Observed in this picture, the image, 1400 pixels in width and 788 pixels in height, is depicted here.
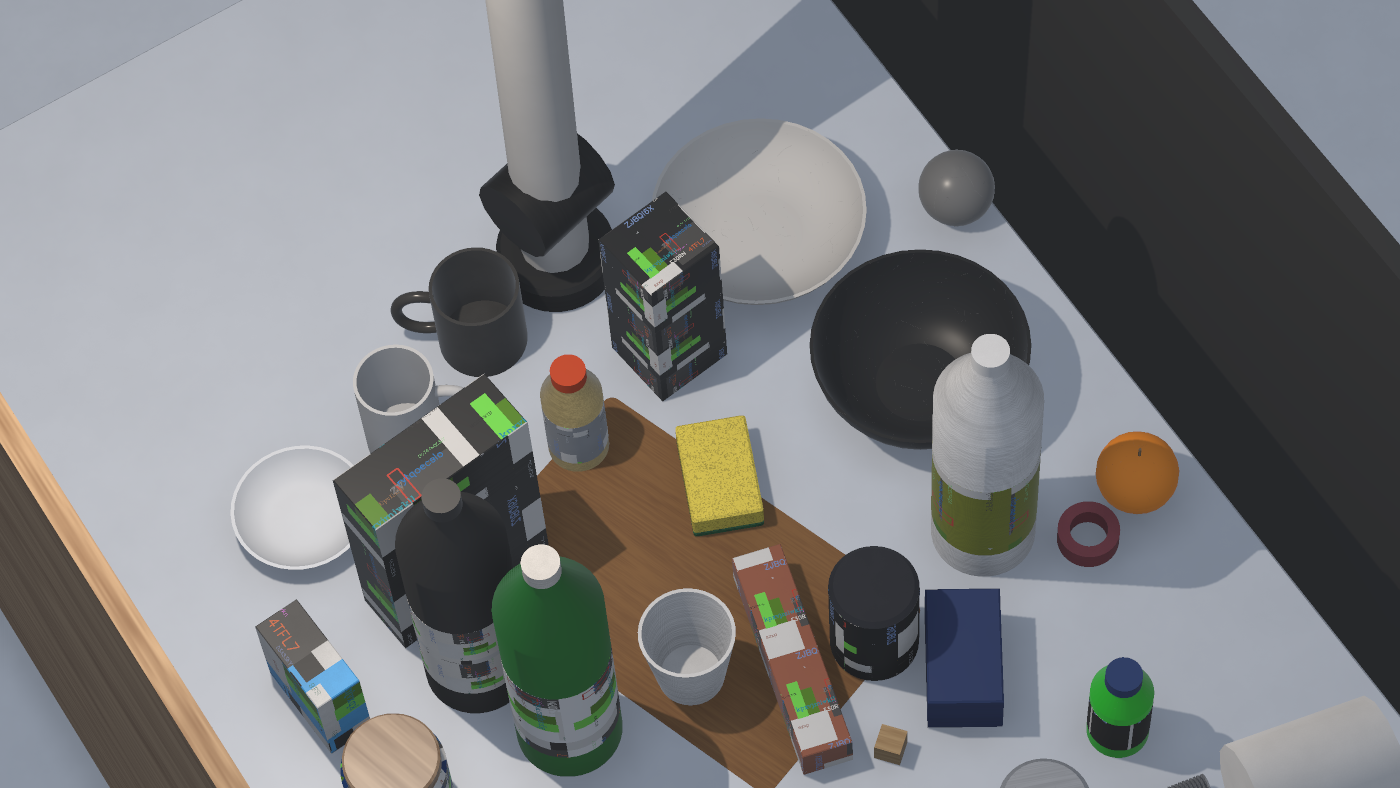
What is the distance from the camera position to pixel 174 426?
3.48 meters

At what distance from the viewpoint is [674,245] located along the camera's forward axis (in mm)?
3331

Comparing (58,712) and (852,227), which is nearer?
(852,227)

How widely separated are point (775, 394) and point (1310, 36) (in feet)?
4.04

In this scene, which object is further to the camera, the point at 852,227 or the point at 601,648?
the point at 852,227

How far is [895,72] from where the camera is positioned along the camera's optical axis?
4141 mm

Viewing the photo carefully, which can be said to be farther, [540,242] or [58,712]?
[58,712]

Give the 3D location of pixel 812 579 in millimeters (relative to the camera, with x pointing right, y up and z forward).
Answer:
(94, -156, 3386)

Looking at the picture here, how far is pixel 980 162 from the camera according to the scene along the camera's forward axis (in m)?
3.51

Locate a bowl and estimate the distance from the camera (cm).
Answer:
(906, 338), 348.6 cm

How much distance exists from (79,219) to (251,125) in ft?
0.58

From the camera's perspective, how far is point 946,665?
3.29 m

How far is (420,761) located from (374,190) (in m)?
0.60

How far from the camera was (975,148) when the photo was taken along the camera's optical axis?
4041mm

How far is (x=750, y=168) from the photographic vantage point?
356.9cm

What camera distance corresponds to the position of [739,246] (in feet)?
11.61

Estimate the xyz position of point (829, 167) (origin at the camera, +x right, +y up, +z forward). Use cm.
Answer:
(11.4, 19.9, 354.8)

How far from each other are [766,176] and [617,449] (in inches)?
11.65
